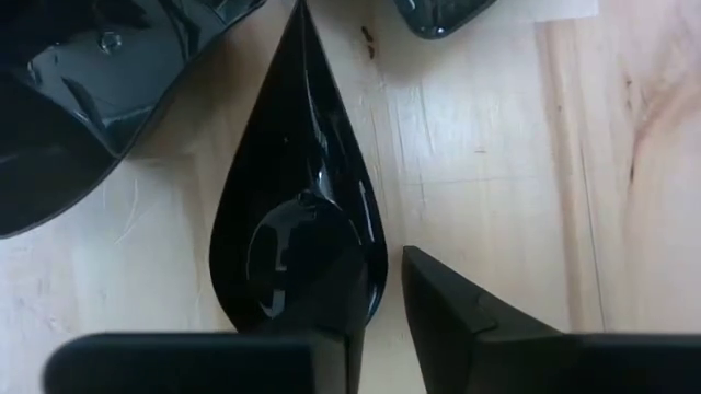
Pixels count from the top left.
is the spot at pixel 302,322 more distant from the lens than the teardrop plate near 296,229 No.
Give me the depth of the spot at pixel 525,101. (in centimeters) 11.7 cm.
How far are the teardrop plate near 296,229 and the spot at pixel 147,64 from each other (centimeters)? 5.6 cm.
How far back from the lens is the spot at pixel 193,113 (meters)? 0.117 m.
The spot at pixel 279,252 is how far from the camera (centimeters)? 10.1 cm.
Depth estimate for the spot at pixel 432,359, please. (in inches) 3.2 in.
